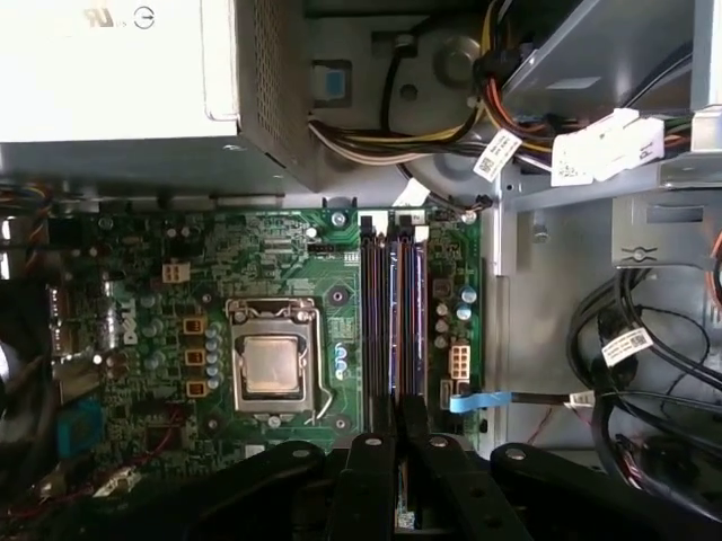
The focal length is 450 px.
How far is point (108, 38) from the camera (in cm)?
10.4
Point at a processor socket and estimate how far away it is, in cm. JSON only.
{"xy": [271, 370], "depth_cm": 25.3}
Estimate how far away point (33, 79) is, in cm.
10.5
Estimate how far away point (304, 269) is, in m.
0.252
